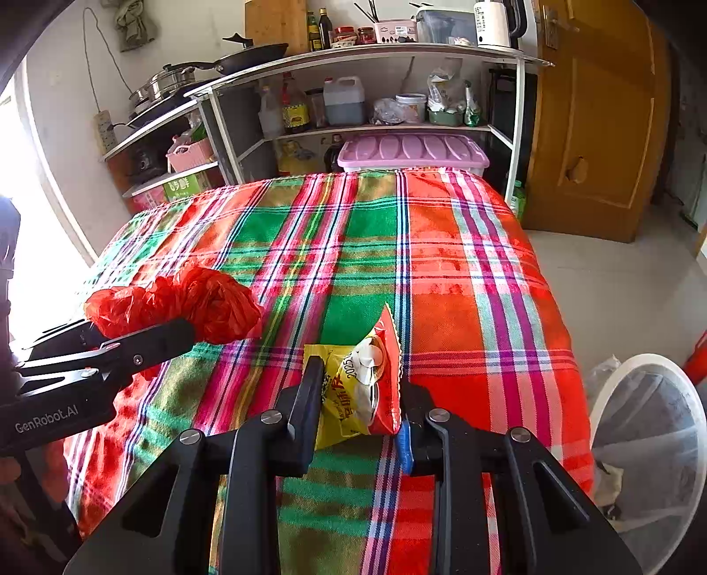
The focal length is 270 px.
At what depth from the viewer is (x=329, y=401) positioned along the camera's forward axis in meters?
0.099

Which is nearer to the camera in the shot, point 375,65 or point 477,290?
point 477,290

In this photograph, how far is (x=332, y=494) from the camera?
0.097m

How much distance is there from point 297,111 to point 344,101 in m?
0.198

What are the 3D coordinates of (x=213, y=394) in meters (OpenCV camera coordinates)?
(-0.082, 0.057, 0.139)

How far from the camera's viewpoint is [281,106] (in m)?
0.890

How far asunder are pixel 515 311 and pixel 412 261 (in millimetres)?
79

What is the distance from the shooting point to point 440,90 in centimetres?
74.0

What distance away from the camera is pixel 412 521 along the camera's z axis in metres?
0.084

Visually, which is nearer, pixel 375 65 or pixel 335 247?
pixel 335 247

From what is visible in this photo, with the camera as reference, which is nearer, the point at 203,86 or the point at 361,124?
the point at 203,86

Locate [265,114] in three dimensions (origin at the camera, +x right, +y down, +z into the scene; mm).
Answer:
(-355, -760, 900)

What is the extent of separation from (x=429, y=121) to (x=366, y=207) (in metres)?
0.942

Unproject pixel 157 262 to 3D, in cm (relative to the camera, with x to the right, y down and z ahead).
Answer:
(-21.4, -4.0, 24.3)

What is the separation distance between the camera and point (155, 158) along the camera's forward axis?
2.889 feet

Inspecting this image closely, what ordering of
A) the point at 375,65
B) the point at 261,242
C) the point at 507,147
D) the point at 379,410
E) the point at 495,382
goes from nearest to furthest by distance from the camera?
1. the point at 379,410
2. the point at 495,382
3. the point at 261,242
4. the point at 507,147
5. the point at 375,65

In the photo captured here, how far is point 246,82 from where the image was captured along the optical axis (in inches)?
32.14

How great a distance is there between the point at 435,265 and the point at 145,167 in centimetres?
138.1

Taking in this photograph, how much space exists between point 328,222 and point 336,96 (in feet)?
3.102

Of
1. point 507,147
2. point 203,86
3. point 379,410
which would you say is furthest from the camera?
point 507,147

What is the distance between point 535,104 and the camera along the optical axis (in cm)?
60.6

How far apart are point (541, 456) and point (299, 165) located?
1285 millimetres

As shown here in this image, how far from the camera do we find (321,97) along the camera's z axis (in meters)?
0.880
